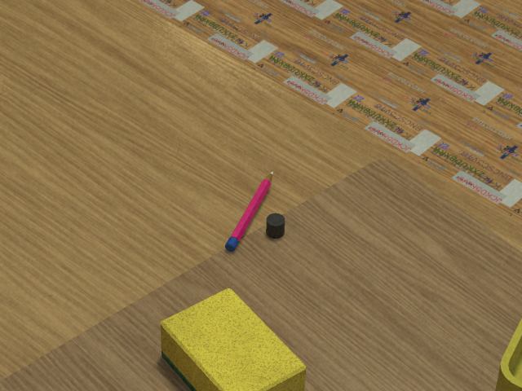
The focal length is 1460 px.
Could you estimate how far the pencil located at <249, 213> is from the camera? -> The estimated depth of the pencil located at <249, 213> from the camera is 1.217 meters.
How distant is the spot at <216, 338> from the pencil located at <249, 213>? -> The direct distance between the pencil located at <249, 213> and the spot at <216, 338> works out to 0.172 meters.
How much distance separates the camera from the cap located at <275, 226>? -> The cap located at <275, 226> is at a depth of 1.197 meters.
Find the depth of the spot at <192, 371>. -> Looking through the camera, the spot at <192, 371> is about 1.066 meters away.
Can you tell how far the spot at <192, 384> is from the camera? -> In camera coordinates, the spot at <192, 384> has a depth of 1.076 meters.
